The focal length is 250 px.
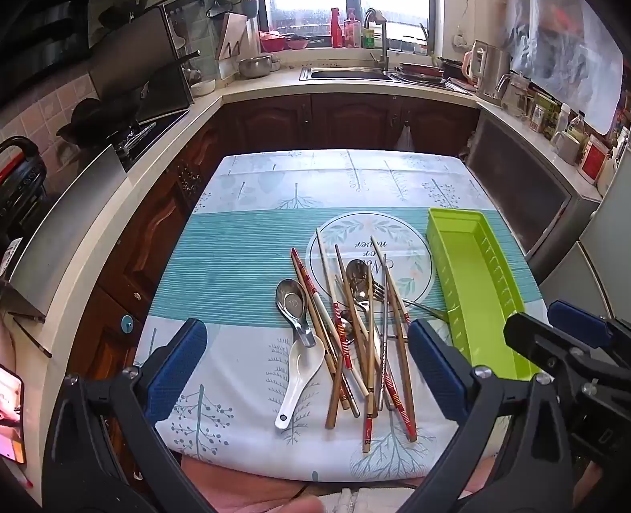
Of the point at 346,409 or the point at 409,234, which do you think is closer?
the point at 346,409

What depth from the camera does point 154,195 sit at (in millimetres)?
462

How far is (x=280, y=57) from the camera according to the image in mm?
1020

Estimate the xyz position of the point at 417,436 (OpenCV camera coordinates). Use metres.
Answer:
(0.116, 0.204, 0.206)

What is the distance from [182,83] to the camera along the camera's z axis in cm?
61.4

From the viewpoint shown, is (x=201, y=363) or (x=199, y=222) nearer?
(x=201, y=363)

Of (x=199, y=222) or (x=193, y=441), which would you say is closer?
(x=193, y=441)

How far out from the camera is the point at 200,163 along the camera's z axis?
2.227ft

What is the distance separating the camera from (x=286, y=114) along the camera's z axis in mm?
838

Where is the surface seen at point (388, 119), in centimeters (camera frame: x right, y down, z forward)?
(29.7, -54.6, 85.3)

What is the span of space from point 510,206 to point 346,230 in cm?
72.3

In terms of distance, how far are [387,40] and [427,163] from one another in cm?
95.9

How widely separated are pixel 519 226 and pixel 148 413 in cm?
97.2

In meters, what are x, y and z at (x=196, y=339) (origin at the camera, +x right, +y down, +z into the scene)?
(-0.053, 0.038, 0.098)

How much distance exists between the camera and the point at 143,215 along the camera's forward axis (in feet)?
1.407

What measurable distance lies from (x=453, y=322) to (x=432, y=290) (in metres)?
0.064

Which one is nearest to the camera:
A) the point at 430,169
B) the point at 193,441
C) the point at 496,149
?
the point at 193,441

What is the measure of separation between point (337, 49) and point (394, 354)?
143.9 cm

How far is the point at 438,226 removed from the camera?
1.279ft

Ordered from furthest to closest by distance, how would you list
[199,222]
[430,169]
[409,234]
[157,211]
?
[430,169] > [157,211] > [199,222] > [409,234]

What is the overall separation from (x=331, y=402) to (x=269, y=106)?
945 millimetres

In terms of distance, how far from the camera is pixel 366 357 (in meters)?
0.266

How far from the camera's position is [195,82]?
812 mm
